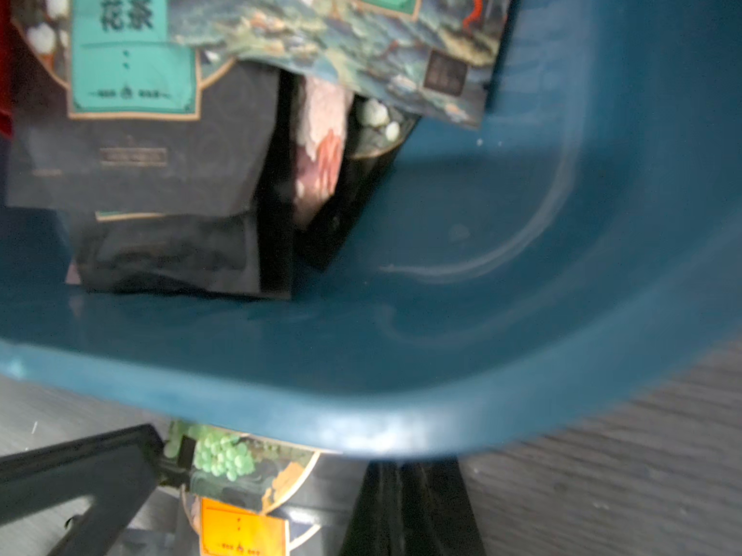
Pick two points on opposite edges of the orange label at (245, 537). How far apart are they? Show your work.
Actual size ≈ 3.0 cm
Edge pixels: (201, 527), (287, 548)
Apparent size = √((287 − 201)² + (548 − 527)²) = 89 px
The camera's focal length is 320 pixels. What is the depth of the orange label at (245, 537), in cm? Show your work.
Depth = focal length × actual size / apparent size = 320 × 3.0 / 89 = 10.8 cm
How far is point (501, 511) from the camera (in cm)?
9.1
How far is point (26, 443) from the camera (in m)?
0.19
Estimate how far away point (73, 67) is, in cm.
8.3
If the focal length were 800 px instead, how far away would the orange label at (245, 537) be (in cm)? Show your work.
Depth = focal length × actual size / apparent size = 800 × 3.0 / 89 = 27.0 cm
